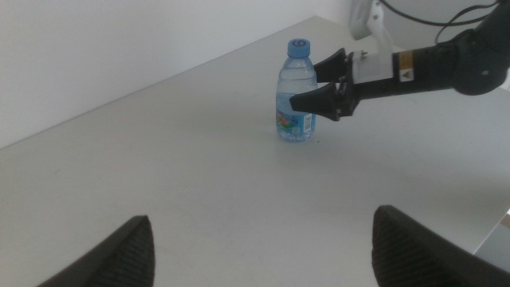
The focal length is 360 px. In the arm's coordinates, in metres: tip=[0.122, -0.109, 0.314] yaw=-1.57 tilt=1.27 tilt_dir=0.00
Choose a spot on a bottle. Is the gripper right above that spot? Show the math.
Bottle: at (298, 76)
Spot straight below the gripper: below the picture
Gap right in the picture ≈ 0.057 m
Gap up in the picture ≈ 0.379 m
Picture right, in the arm's axes = (cos(yaw), sin(yaw)) = (cos(-1.57), sin(-1.57)) = (0.001, -1.000)
Picture up, in the arm's axes = (-sin(yaw), cos(yaw)) = (1.000, 0.001)
Move = gap right × picture right + gap up × picture up = 0.057 × (0.001, -1.000) + 0.379 × (1.000, 0.001) = (0.379, -0.057) m
Goal = tip + move = (0.122, -0.109) + (0.379, -0.057) = (0.501, -0.166) m
Distance to move = √(0.379² + (-0.057)²) = 0.383 m
Lined up (within 0.02 m)? 0.383 ≥ 0.02, so no
